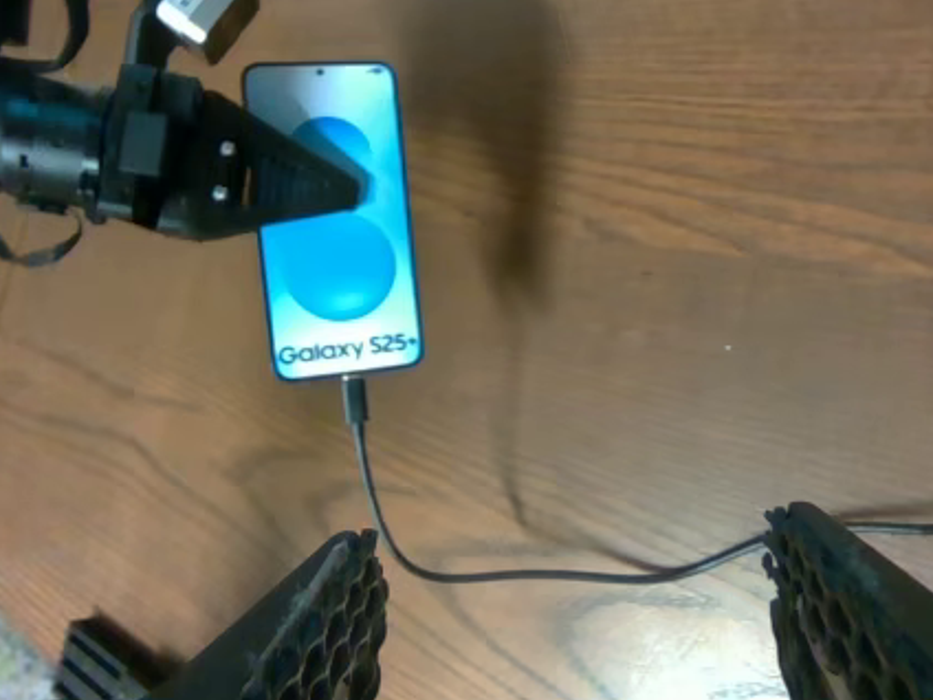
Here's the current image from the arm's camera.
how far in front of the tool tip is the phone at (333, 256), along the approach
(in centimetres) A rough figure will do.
~26 centimetres

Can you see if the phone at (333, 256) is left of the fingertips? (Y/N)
Y

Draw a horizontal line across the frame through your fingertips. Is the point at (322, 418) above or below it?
above

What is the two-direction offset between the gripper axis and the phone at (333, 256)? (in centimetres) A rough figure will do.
11 centimetres left; 5 centimetres down

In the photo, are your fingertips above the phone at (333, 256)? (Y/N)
N

